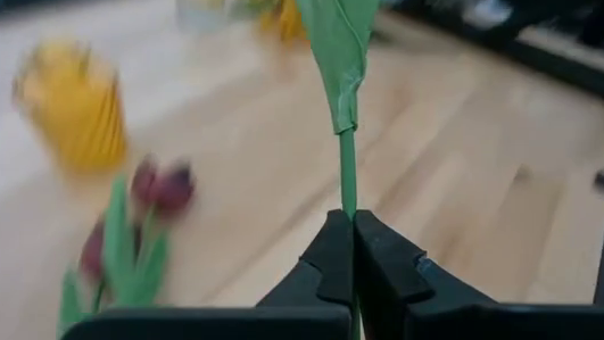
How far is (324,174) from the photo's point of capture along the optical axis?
35.5 cm

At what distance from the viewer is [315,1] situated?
0.380 feet

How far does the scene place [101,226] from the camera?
0.251 m

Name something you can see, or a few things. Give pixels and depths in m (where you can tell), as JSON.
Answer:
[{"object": "folded green leaf", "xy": [338, 15], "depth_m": 0.114}, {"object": "green flower stem", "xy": [344, 174]}]

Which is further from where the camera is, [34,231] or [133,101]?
[133,101]

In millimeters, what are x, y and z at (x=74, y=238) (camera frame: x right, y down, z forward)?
(-171, 51, 281)

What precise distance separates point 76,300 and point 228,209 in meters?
0.122

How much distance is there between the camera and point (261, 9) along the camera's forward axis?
1.935 feet

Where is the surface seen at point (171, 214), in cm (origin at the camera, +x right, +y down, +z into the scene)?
(-10.7, 3.6, 30.4)

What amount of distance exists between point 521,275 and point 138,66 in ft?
1.512

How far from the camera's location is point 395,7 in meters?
0.657

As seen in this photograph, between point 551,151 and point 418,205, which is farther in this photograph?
point 551,151

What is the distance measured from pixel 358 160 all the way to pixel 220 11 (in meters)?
0.334

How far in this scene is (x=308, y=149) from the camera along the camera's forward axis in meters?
0.378

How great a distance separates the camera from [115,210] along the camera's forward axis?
249 mm

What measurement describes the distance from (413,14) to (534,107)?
275 mm

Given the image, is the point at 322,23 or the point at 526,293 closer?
the point at 322,23

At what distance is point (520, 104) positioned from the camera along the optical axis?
49.0 cm
